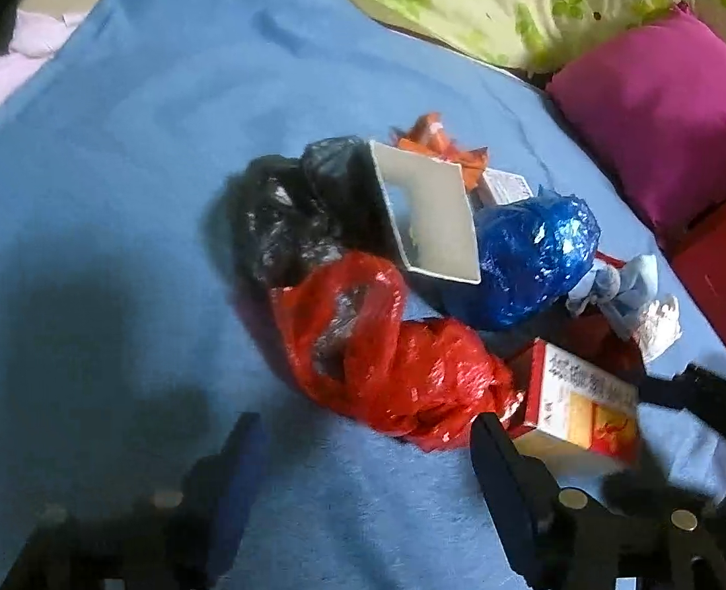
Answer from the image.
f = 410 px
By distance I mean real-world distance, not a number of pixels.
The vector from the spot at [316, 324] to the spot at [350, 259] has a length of 2.7 centimetres.
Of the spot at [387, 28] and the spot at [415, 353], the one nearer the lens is the spot at [415, 353].
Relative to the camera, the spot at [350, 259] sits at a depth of 13.6 centimetres.
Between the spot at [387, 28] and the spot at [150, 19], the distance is 37.4 centimetres.
